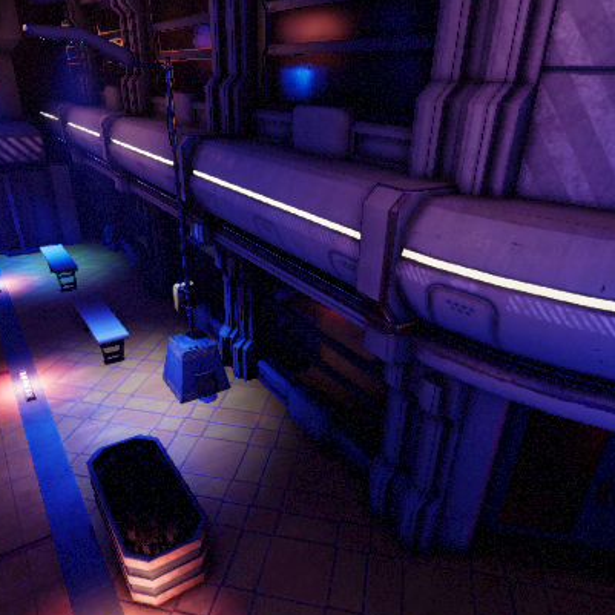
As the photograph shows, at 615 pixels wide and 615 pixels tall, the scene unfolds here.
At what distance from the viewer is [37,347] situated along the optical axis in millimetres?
11141

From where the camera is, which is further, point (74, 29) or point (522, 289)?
point (74, 29)

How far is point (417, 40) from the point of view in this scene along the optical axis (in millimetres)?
5414

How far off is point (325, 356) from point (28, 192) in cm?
1393

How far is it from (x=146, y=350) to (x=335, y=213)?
293 inches

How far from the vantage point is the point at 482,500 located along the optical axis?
605cm

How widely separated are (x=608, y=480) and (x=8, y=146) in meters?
18.8

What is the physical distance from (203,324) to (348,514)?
256 inches

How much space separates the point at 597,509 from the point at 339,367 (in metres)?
3.96

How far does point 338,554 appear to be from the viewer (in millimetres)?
6349

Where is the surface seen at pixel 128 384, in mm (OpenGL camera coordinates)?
(-3683, -1606, -9885)

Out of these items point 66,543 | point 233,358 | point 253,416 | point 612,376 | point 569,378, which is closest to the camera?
point 612,376

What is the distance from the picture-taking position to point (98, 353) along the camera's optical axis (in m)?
11.0

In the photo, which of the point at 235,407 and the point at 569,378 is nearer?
the point at 569,378

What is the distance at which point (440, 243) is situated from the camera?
13.8ft

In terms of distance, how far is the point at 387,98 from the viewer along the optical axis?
6026mm

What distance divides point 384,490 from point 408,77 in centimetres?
517

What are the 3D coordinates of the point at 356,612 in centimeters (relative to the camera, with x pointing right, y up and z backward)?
(58, -365, -561)

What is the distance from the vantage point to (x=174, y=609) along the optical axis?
18.2ft

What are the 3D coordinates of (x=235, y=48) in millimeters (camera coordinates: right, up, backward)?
(-1117, 3947, -7841)

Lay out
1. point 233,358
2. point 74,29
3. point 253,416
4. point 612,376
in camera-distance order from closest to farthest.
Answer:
1. point 612,376
2. point 74,29
3. point 253,416
4. point 233,358

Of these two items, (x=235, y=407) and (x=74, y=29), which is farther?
(x=235, y=407)

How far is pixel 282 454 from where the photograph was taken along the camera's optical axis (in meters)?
8.10
